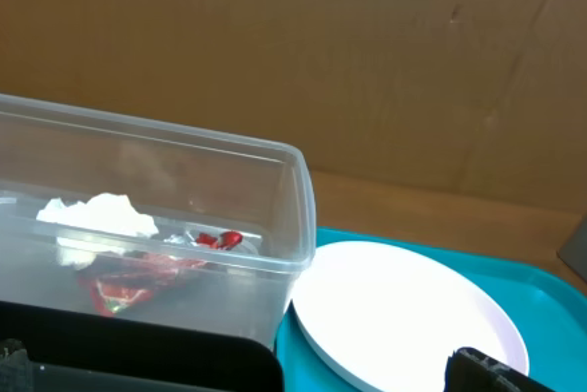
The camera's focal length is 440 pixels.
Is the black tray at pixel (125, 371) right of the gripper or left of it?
left

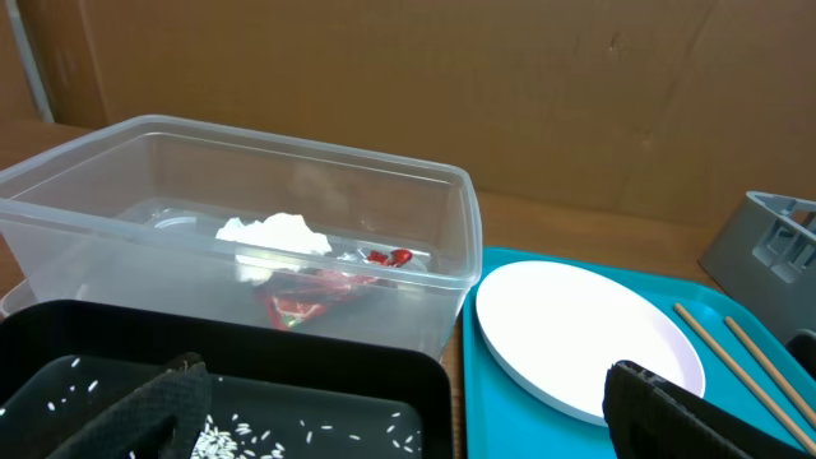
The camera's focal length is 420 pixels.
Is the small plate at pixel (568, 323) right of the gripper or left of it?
right

